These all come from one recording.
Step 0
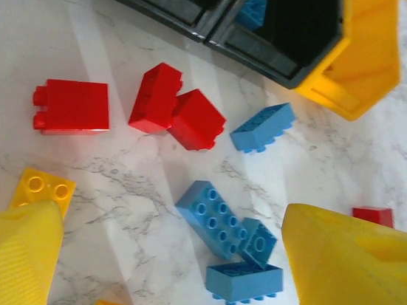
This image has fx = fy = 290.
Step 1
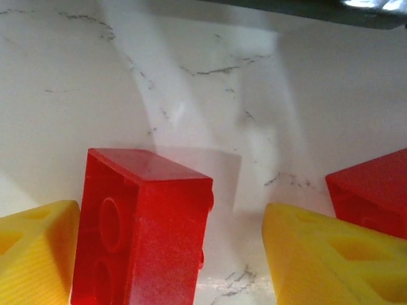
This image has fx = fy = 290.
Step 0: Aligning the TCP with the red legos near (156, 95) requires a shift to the left.
